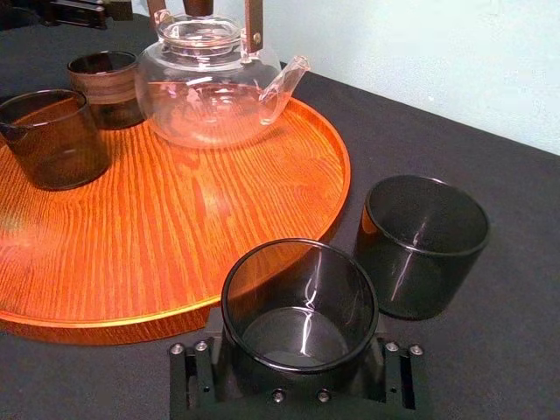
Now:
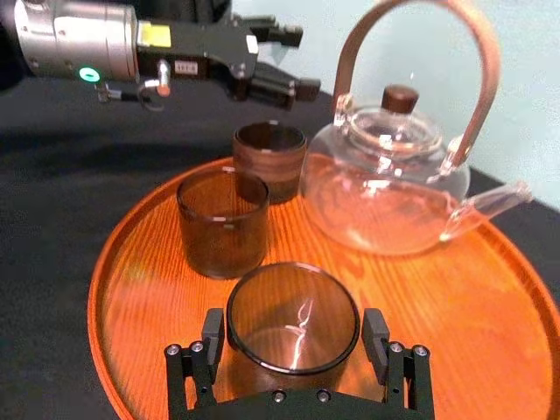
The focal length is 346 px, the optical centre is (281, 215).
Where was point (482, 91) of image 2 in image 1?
out of view
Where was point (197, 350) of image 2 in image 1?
on the gripper
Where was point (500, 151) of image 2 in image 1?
[340, 56]
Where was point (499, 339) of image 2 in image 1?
[304, 190]
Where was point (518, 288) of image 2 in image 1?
[331, 154]
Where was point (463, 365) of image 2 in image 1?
[270, 211]
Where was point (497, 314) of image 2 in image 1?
[308, 174]
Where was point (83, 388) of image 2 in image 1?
out of view
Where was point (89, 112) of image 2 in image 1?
out of view
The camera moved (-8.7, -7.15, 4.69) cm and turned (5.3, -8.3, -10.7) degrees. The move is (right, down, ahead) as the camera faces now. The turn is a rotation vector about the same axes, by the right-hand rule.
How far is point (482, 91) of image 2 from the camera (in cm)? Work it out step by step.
Same point in image 1: out of view, so can't triangulate
Depth: about 22.4 cm
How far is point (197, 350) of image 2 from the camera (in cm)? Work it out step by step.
Same point in image 1: it moves with the camera, so can't triangulate
Depth: about 14.9 cm
